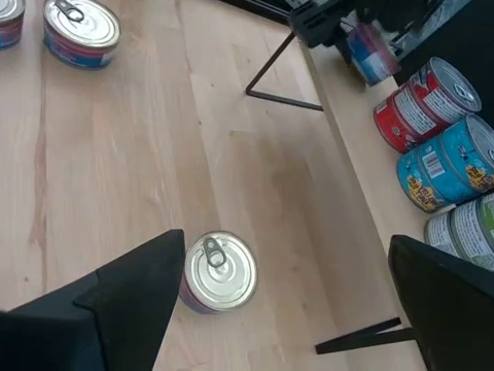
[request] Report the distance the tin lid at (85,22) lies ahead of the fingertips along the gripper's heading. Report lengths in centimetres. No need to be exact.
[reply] 35cm
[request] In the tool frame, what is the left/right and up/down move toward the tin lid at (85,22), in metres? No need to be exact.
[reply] Left: 0.22m and up: 0.10m
